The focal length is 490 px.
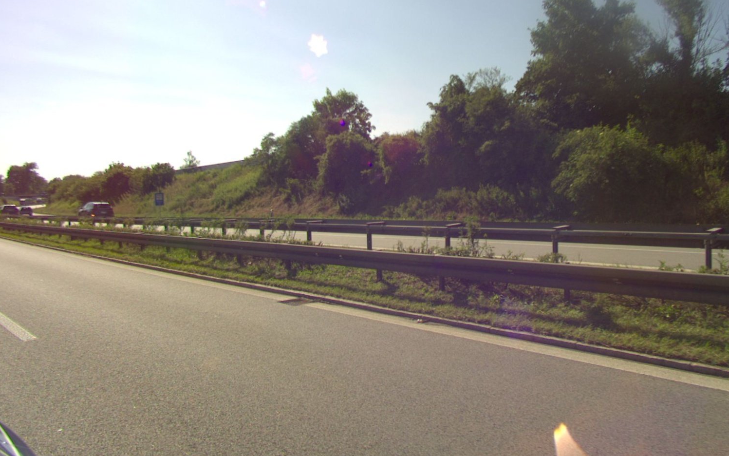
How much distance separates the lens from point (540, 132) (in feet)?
85.6

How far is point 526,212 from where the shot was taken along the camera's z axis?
24090mm

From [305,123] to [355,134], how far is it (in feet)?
17.0

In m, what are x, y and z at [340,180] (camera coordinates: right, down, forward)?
(-1.78, -3.58, 37.10)

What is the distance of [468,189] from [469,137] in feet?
10.3

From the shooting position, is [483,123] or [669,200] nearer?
[669,200]

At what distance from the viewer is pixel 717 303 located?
185 inches

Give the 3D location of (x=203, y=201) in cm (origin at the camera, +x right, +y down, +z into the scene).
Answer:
(-1746, -289, 5423)

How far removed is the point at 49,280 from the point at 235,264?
4121 millimetres

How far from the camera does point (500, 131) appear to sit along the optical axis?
86.1ft

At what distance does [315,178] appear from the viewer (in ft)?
142

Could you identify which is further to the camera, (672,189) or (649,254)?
(672,189)

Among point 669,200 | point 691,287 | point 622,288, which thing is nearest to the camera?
point 691,287

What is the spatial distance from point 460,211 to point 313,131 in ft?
73.0

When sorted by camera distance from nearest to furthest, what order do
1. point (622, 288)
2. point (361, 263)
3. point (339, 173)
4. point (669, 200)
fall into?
point (622, 288) → point (361, 263) → point (669, 200) → point (339, 173)

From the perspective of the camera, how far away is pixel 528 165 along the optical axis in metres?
25.7

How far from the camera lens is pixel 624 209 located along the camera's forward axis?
21.1 m

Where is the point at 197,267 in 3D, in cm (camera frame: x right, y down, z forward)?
(-403, 92, 1220)

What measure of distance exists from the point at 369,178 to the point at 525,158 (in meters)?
14.2

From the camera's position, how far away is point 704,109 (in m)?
21.4

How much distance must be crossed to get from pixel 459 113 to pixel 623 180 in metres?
11.4

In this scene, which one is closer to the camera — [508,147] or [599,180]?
[599,180]

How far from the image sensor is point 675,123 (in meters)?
23.2
